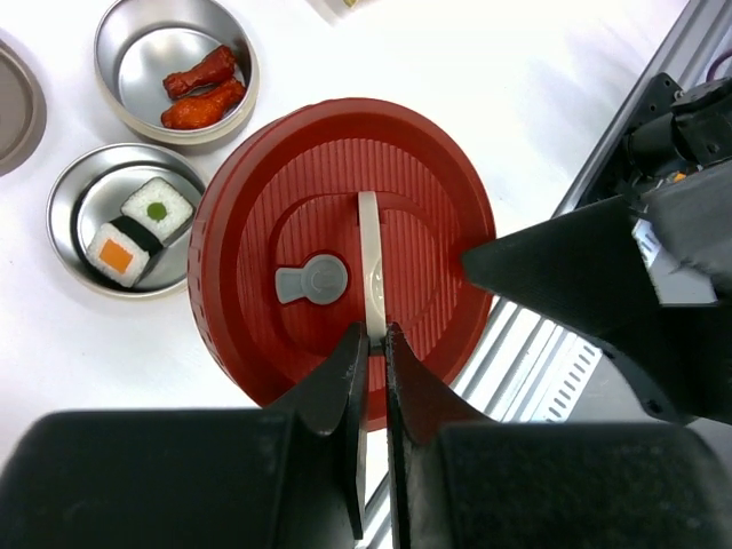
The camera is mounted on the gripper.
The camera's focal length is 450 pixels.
pixel (164, 359) distance from viewpoint ... 361 mm.
pixel (192, 419) distance from viewpoint ... 35 mm.
pixel (64, 256) distance from viewpoint ... 303 mm.
pixel (53, 398) distance from viewpoint ... 337 mm.
pixel (49, 54) distance from viewpoint ... 346 mm.
pixel (285, 351) distance from viewpoint ... 151 mm.
camera range to pixel (188, 396) ... 365 mm.
